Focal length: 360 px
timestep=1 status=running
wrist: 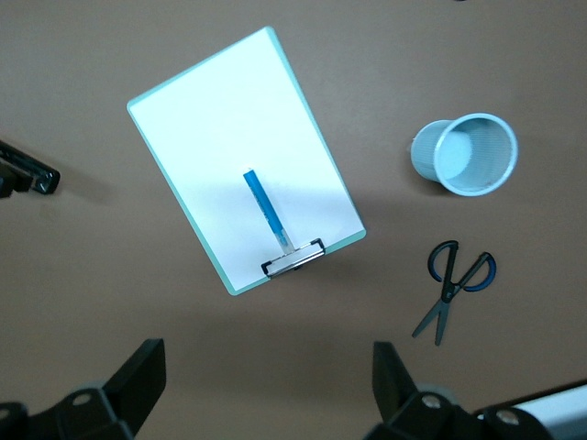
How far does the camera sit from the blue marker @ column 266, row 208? about 489 millimeters
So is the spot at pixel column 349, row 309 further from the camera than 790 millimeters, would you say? no
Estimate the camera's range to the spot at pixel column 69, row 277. about 539 millimeters
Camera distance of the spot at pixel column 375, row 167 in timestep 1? about 487 millimeters
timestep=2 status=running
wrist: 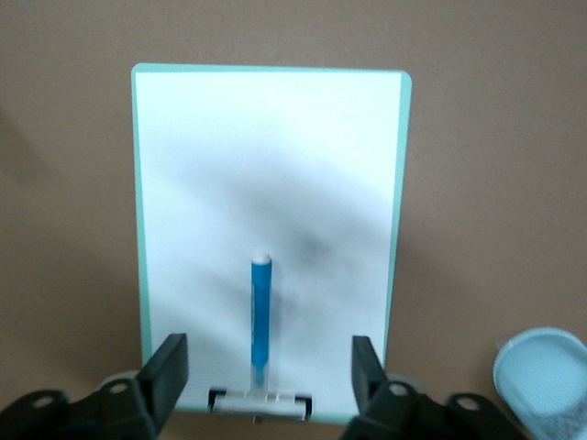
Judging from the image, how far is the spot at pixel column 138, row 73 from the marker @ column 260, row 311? about 219 millimeters
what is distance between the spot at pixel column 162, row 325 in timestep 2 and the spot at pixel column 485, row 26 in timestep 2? about 364 millimeters
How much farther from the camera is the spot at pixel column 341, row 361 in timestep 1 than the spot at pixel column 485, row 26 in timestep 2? 284 millimeters
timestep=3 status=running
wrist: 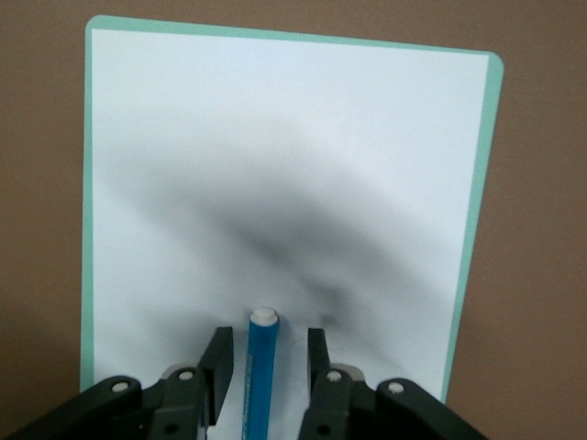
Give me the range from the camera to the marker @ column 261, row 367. about 197 millimeters
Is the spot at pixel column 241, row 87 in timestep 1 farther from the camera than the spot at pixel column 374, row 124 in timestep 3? yes
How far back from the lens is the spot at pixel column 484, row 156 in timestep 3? about 191 millimeters
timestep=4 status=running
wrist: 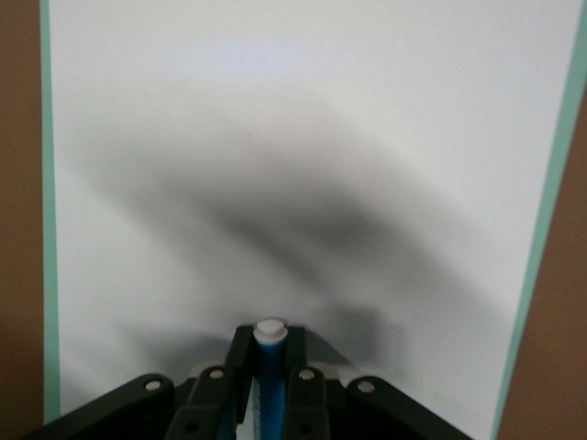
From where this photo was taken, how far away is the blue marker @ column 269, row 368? about 151 millimeters
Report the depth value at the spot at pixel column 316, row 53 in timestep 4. about 143 millimeters
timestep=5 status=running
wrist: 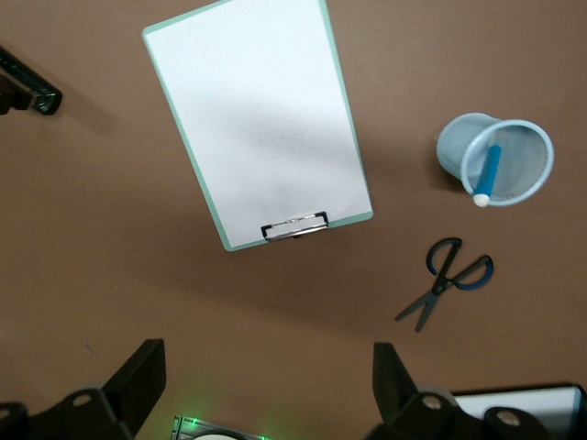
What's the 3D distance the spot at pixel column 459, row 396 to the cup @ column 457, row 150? about 428 millimeters
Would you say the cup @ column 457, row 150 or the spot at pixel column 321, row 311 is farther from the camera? the spot at pixel column 321, row 311
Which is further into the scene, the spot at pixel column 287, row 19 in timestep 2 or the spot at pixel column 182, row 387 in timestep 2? the spot at pixel column 287, row 19 in timestep 2
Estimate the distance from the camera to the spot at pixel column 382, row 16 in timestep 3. about 184 millimeters
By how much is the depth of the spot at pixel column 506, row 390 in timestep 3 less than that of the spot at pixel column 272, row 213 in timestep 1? 284 millimeters
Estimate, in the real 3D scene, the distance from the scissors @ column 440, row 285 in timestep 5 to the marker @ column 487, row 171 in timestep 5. about 200 millimeters
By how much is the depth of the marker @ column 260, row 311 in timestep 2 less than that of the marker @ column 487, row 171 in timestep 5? 82 millimeters
